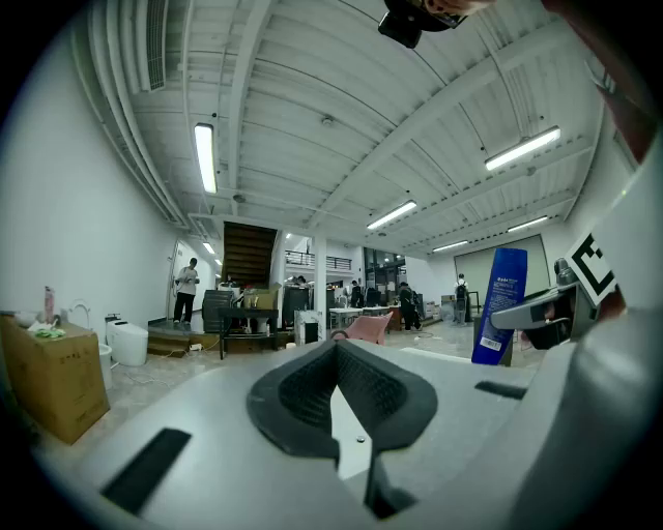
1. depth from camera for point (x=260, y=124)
Around 135.6 centimeters.
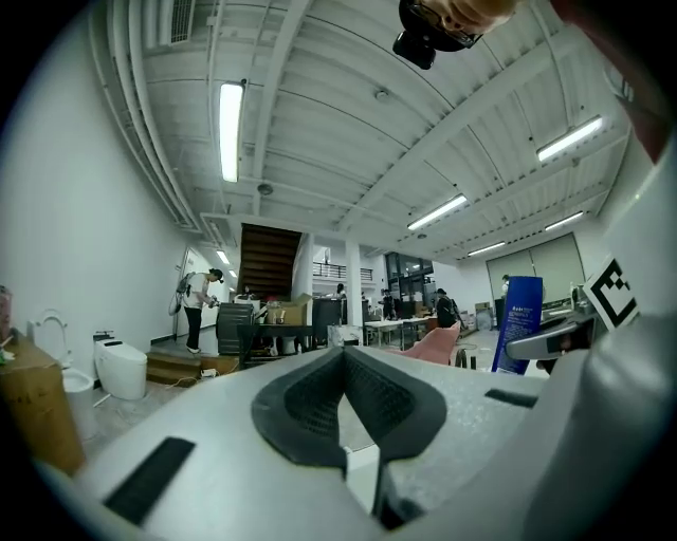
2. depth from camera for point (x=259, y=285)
Around 407.7 centimeters.
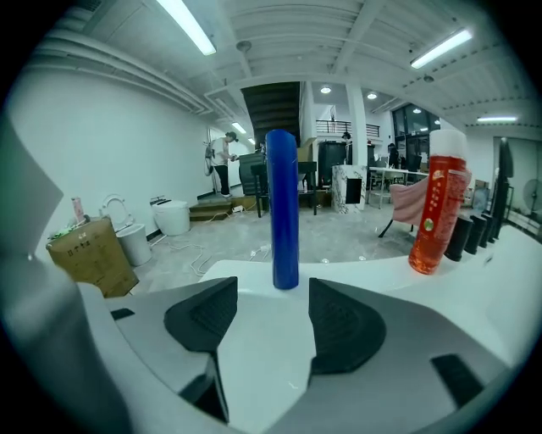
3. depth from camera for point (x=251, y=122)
Around 310.7 centimeters.
